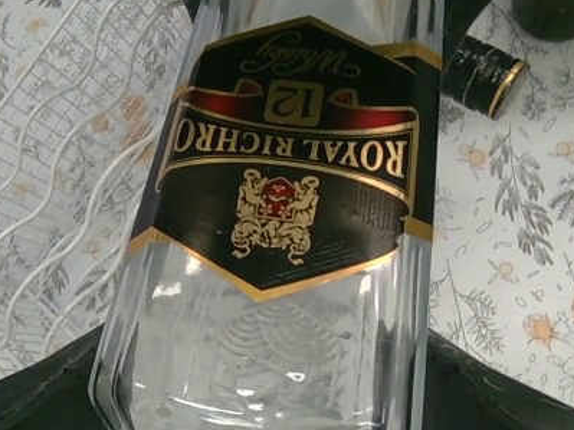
Operator: I want to know how far the spot at pixel (0,223) is from the camera. Answer in cm.
Robot: 55.9 cm.
Operator: Taking 30 cm as the threshold, is the spot at pixel (416,62) beyond it from the camera?
Robot: No.
Operator: Estimate the camera's range to the spot at pixel (364,210). Answer in cm.
Robot: 11.6 cm.
Operator: What is the distance between the camera and the spot at pixel (489,265)? Answer in cm.
Robot: 41.2 cm.
